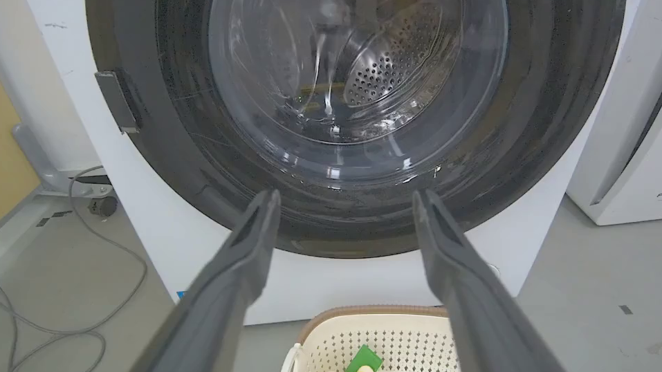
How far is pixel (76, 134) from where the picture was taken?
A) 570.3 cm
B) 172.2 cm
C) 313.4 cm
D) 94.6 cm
D
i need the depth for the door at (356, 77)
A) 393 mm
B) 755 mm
A
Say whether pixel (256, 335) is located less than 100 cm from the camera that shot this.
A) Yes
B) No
A
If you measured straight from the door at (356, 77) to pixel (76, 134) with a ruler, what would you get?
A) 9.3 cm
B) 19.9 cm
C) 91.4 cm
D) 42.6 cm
C
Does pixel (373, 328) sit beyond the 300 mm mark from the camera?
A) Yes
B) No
A
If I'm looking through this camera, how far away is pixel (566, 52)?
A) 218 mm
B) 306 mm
B
